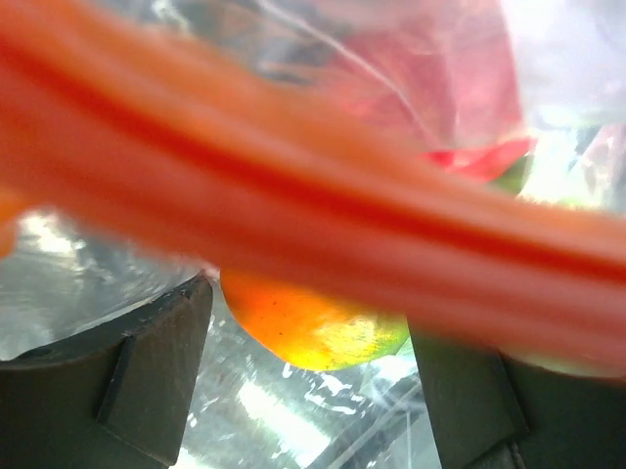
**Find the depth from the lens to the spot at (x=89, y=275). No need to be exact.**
The spot at (x=89, y=275) sits about 154 mm away.

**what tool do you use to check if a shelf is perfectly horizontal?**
a spirit level

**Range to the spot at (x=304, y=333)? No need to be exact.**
About 136 mm.

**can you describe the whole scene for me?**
a blurry orange-red bar cuts across the view close to the camera, with two dark gripper jaws below it. between the jaws is a rounded orange and yellow thing that looks like fruit, sitting on a shiny silvery surface. clear crinkly plastic and something red show up behind the bar.

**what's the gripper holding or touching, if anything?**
there's a rounded orange and yellow thing that looks like fruit between the jaws, but it's not clear if they're actually gripping it.

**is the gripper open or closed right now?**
it's open, with a wide gap between the two jaws.

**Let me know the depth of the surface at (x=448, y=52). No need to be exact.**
Roughly 184 mm.

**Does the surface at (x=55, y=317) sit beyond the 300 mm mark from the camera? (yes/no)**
no

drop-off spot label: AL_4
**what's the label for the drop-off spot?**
the drop-off spot is labelled AL_4.

